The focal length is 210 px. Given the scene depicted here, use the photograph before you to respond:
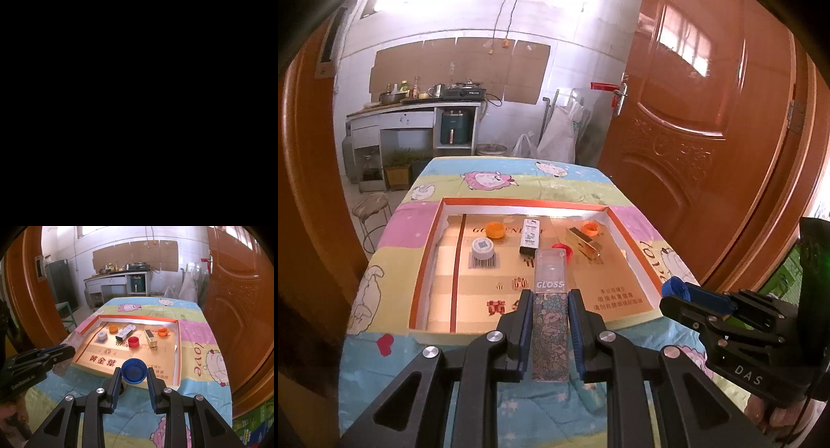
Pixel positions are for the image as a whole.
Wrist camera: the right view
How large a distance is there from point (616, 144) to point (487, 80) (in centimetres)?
145.5

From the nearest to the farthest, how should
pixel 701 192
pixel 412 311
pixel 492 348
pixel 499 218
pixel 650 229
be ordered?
pixel 492 348
pixel 412 311
pixel 499 218
pixel 650 229
pixel 701 192

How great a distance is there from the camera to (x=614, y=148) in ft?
3.21

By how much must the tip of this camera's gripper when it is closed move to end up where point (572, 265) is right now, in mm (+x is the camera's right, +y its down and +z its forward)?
(29, -1, 162)

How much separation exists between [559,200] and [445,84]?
1930 millimetres

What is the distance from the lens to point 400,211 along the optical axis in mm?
301

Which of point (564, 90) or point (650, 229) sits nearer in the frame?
point (650, 229)

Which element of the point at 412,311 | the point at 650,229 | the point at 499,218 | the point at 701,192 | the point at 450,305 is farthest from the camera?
the point at 701,192

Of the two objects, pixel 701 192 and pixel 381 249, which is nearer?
pixel 381 249

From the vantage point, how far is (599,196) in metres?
0.52

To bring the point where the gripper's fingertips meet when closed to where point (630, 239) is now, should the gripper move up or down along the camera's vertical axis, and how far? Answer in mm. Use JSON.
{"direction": "up", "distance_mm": 38}

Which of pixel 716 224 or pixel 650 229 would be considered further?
pixel 716 224

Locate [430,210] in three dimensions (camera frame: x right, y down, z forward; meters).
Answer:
(-0.213, -0.054, 0.324)

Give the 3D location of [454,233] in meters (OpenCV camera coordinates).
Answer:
(-0.146, -0.011, 0.292)

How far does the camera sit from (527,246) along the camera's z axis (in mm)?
279

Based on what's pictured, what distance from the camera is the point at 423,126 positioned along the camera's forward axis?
120.5cm

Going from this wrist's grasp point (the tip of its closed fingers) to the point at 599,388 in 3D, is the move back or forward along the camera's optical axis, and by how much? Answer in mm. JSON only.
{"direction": "forward", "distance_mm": 31}

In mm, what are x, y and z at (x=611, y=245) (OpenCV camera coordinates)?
(99, 7, 349)

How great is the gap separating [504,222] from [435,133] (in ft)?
4.91

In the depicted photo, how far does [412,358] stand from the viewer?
0.15 m

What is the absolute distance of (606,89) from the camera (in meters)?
1.30

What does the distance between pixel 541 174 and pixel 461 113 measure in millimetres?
1325

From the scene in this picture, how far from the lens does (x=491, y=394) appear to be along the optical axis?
1.93 inches

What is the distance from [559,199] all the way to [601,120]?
1.39m

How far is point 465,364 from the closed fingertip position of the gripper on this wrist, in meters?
0.08

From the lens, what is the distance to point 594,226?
14.55 inches

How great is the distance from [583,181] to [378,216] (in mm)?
1473
